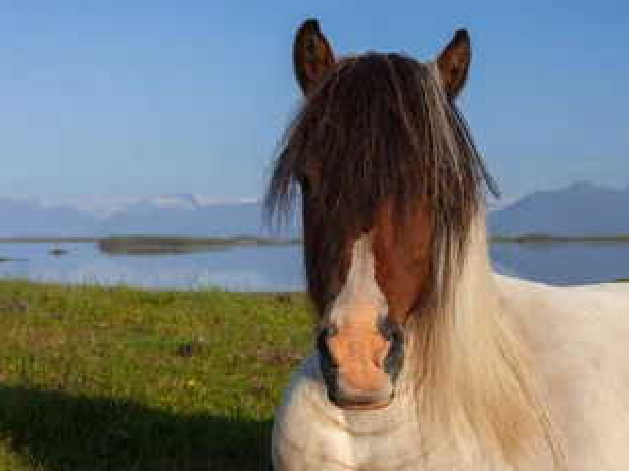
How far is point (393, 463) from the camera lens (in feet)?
12.3

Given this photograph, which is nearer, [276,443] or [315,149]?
[315,149]

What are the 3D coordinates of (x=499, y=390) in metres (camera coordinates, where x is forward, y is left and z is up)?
(3.82, -0.76, -0.63)

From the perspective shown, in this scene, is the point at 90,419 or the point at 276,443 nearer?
the point at 276,443

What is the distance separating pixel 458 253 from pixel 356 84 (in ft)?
2.33

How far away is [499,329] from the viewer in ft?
13.0

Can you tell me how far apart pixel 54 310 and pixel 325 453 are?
917cm

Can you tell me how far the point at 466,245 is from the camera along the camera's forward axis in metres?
3.47

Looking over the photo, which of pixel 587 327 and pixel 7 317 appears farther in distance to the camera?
pixel 7 317

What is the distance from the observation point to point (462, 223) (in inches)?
132

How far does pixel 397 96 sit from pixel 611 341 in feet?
6.20

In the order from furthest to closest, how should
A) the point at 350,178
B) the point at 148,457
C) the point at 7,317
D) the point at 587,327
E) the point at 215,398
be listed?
1. the point at 7,317
2. the point at 215,398
3. the point at 148,457
4. the point at 587,327
5. the point at 350,178

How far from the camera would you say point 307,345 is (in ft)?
35.4

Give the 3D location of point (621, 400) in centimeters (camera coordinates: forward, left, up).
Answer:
(422, -139, -75)

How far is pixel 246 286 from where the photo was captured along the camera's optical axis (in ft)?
53.8

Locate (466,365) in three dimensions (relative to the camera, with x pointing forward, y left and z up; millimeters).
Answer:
(3701, -602, -516)

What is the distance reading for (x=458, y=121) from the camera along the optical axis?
3491 mm

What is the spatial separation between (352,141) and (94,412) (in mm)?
4549

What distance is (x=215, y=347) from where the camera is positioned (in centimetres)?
1008

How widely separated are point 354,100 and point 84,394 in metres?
4.97

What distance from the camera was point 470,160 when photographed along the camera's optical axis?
3444 mm

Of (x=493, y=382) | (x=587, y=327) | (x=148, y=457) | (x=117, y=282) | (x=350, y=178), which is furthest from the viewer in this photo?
(x=117, y=282)

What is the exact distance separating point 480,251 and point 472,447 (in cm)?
82
